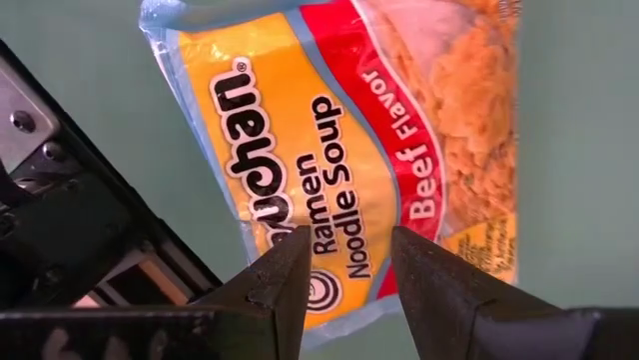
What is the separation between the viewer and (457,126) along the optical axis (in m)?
0.10

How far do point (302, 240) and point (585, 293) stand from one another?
0.17 metres

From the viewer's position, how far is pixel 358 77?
0.309 feet

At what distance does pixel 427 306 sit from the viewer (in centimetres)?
7.7

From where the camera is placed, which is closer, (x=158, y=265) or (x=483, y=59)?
(x=483, y=59)

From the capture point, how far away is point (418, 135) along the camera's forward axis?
9.6cm

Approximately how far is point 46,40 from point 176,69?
3.95 inches

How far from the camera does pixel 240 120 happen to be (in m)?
0.10

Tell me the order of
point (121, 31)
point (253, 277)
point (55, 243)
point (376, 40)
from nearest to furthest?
point (253, 277) < point (376, 40) < point (55, 243) < point (121, 31)

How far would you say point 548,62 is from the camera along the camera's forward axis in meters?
0.12

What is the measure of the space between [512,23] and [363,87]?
53mm

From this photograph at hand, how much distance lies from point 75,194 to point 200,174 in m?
0.05

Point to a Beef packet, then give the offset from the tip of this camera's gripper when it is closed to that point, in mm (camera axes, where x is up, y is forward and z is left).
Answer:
(349, 150), offset (29, -11, 2)

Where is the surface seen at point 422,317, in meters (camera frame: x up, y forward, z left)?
(-0.033, 0.080, -0.025)

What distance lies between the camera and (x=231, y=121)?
0.10 meters

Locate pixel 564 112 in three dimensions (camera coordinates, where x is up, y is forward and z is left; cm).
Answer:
(2.9, 13.1, -10.0)

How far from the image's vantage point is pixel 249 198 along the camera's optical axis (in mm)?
106

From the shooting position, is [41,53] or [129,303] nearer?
[41,53]
